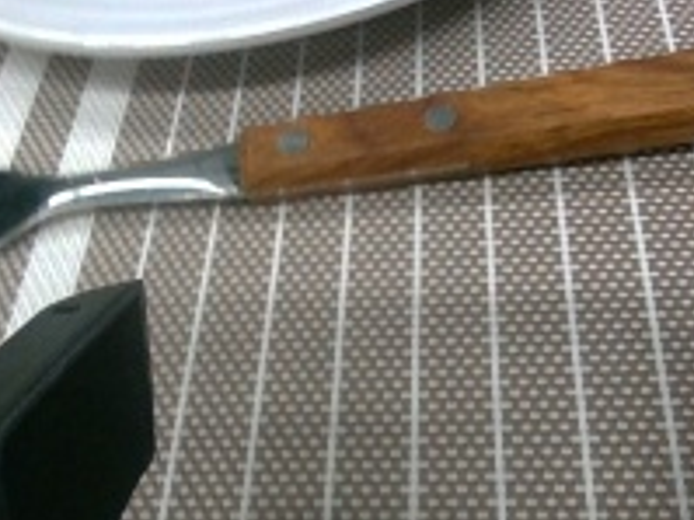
Question: is the point at column 228, row 326 nearer to camera compared to the point at column 598, row 22
Return a boolean.
Answer: True

Question: Which is farther away in this picture, the point at column 88, row 88 or the spot at column 503, row 130? Use a full sentence.
Answer: Seen from the camera, of the point at column 88, row 88 and the spot at column 503, row 130 the further one is the point at column 88, row 88.

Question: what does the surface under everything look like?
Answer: it's a grey-brown woven surface with thin white stripes and a couple of wider white bands.

Question: please estimate depth for the point at column 68, row 493
Measure in centimeters. Use a full sentence.
Answer: From the lens, the point at column 68, row 493 is about 7.5 centimetres away.

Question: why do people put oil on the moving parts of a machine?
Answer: oil cuts down friction, so the parts move smoothly and wear out more slowly.

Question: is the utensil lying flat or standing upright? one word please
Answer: flat

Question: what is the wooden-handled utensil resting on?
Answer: it's resting on a woven, striped mat or cloth.

Question: Can you tell how far the point at column 674, row 85 is from the camera, in centimeters? Use a full sentence.
Answer: The point at column 674, row 85 lies at roughly 13.1 centimetres from the camera.

